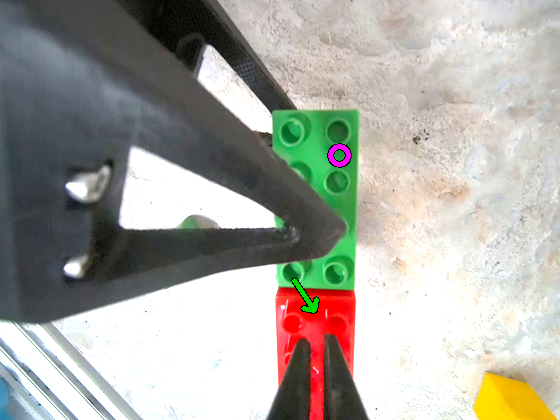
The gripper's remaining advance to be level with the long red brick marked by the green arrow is 1.3 cm.
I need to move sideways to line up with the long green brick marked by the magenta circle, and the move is 0.9 cm to the right.
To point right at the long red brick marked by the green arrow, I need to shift 0.0 cm to the left and 0.3 cm up.
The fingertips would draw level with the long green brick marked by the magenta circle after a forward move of 3.1 cm.
